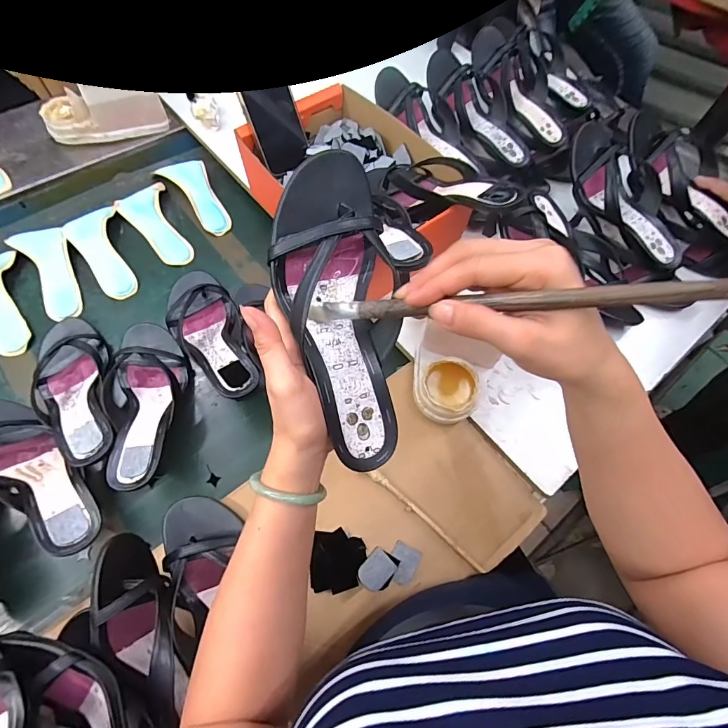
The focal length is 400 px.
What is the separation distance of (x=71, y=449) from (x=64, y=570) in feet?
0.460

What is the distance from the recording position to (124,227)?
2.147 feet

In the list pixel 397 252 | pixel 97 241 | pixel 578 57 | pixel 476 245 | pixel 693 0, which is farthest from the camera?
pixel 578 57

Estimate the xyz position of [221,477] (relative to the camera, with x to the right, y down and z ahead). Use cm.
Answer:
(-17.8, 14.3, 50.0)

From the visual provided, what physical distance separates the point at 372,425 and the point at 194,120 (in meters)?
0.717

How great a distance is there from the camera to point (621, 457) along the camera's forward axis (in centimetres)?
27.9

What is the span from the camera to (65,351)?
530mm

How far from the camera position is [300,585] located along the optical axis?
309 millimetres

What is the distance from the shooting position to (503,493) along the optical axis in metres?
0.490

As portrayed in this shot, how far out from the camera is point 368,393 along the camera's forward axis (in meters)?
0.314

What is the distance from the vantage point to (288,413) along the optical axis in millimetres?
276

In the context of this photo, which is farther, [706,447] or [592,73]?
[592,73]

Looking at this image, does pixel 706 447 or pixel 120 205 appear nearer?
pixel 120 205

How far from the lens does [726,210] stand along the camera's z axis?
58.5 cm

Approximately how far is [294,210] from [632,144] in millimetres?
591

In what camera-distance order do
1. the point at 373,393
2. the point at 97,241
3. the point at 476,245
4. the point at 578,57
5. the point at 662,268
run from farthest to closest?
the point at 578,57 > the point at 97,241 > the point at 662,268 > the point at 373,393 > the point at 476,245

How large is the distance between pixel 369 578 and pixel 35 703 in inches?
11.31

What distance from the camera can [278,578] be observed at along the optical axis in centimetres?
28.9

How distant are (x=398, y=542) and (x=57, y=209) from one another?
778mm

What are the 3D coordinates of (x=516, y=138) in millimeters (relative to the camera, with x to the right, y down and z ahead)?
(250, -370, 656)

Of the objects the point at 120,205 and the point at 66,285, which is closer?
the point at 66,285

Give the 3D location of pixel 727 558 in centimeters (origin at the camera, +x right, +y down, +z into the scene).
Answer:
(26.7, 14.3, 29.4)

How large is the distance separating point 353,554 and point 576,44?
62.68 inches
